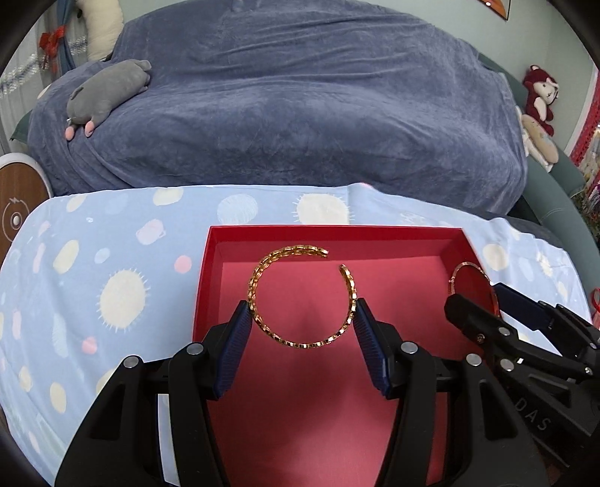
### depth from camera for the surface at (110, 202)
(1) 44.9 cm
(2) 24.2 cm
(3) 83.6 cm
2

### distance from camera to the surface at (368, 426)?
(1) 7.9 cm
(2) 4.9 cm
(3) 12.7 cm
(4) 3.0 cm
3

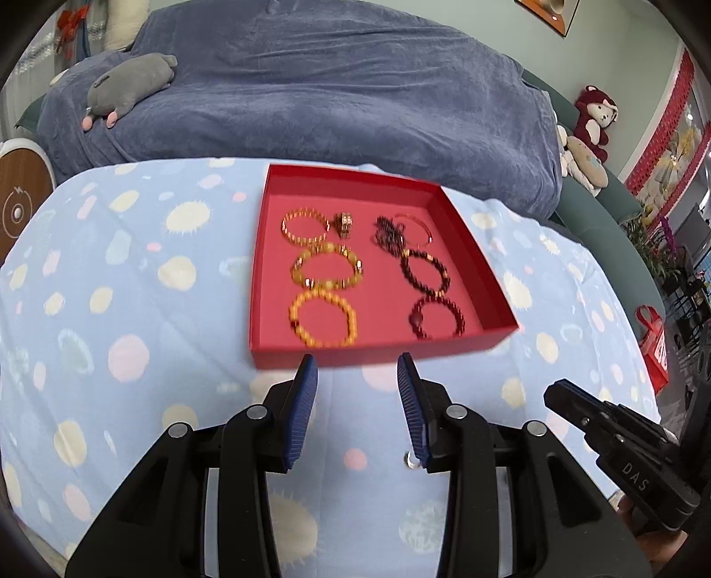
### depth from camera for the surface at (227, 202)
(1) 31.5 cm
(2) 8.4 cm
(3) 61.1 cm
(4) 16.2 cm
1

### distance from camera to the surface at (267, 426)?
(1) 7.4 cm
(2) 12.2 cm
(3) 4.5 cm
1

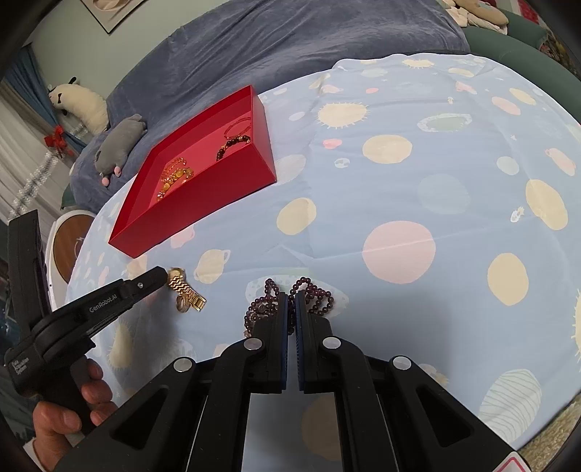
### depth from camera for the surface at (311, 287)
(1) 14.0 cm
(2) 6.5 cm
(3) 3.0 cm
1

### distance from camera to the surface at (161, 254)?
(1) 24.0 cm
(2) 43.3 cm
1

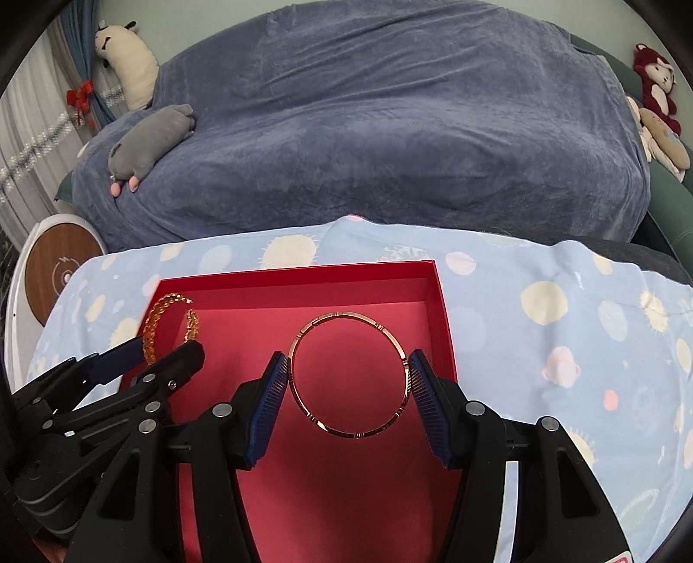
### depth from camera for the surface at (296, 278)
(1) 13.8 cm
(2) 19.8 cm
2

### distance from camera to the surface at (242, 86)?
(1) 18.8 cm
(2) 80.9 cm
(3) 30.6 cm
(4) 49.7 cm
2

